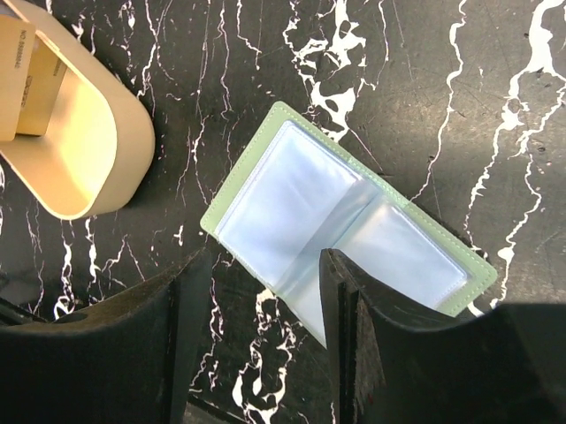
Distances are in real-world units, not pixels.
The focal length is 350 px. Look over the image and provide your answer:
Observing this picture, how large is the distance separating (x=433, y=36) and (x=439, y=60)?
13 mm

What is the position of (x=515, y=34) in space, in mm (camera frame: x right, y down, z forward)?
(113, -88, 168)

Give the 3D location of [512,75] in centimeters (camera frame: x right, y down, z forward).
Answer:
(11.4, -7.0, 17.1)

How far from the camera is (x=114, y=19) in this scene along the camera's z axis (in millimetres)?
262

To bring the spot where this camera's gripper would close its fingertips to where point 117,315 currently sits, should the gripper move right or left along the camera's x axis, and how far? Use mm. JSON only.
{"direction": "left", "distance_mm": 29}

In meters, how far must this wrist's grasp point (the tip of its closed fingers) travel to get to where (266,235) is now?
0.075

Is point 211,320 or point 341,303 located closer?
point 341,303

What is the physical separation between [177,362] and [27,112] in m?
0.288

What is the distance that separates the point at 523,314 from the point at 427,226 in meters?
0.168

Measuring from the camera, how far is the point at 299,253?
0.220 meters

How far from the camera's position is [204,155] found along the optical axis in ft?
0.811

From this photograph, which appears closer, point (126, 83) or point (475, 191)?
point (475, 191)

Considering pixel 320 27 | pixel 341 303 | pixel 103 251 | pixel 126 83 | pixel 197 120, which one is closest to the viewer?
pixel 341 303

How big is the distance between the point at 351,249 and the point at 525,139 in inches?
4.20

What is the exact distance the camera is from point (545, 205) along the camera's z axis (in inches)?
6.81

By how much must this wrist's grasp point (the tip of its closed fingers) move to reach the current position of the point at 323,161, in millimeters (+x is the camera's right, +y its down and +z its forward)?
(31, -49, 56)

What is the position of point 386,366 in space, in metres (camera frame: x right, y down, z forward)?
(0.018, 0.027, 0.061)

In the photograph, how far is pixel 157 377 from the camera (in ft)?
0.259

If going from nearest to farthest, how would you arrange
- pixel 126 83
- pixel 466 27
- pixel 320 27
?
pixel 466 27, pixel 320 27, pixel 126 83

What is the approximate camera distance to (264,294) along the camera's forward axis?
245 millimetres

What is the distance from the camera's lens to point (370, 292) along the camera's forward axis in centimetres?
9.3

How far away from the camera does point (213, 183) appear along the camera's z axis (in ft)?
0.813

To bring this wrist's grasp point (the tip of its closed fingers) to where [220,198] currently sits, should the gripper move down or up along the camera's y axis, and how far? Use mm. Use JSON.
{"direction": "up", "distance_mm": 28}

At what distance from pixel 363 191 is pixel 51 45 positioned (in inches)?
9.01

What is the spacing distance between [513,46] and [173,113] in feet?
0.690

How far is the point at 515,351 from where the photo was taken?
0.034 metres

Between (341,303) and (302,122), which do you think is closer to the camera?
(341,303)
